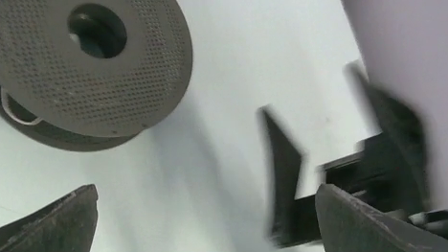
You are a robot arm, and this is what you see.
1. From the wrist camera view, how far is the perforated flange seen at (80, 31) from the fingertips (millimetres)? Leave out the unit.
268
